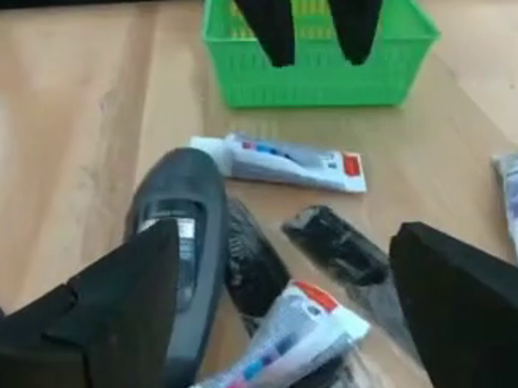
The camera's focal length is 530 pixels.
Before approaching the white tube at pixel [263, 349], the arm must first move 0.0 centimeters to the left and 7.5 centimeters down.
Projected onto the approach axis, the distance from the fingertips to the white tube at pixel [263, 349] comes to 5.5 centimeters.
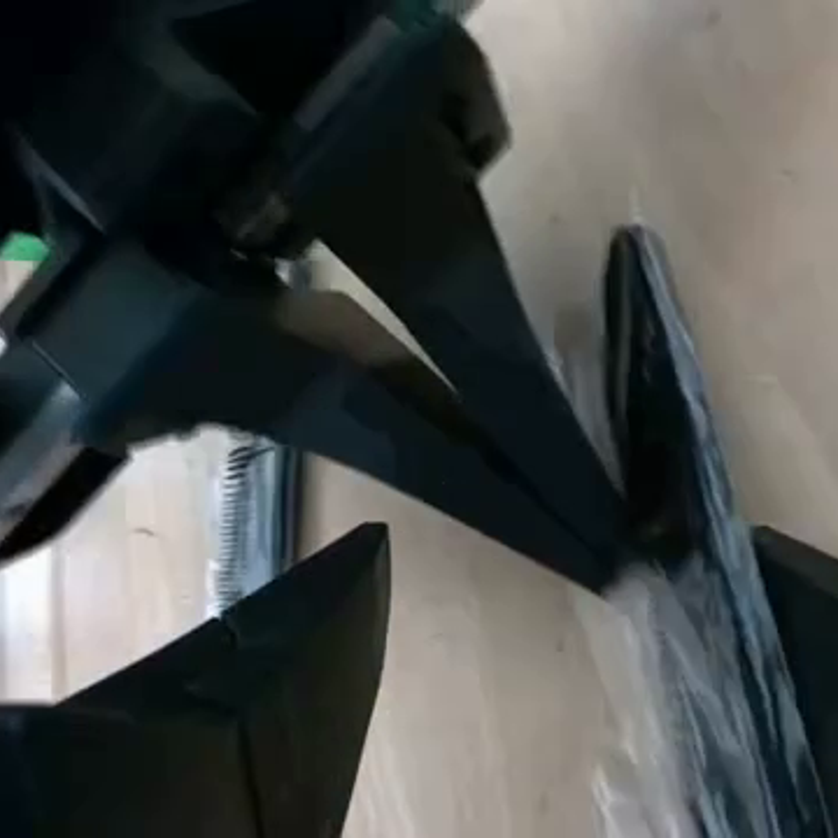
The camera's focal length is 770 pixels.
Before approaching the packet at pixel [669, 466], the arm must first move 1.8 centimeters to the right and 0.8 centimeters up.
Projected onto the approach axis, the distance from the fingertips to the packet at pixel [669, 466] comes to 1.4 centimeters.
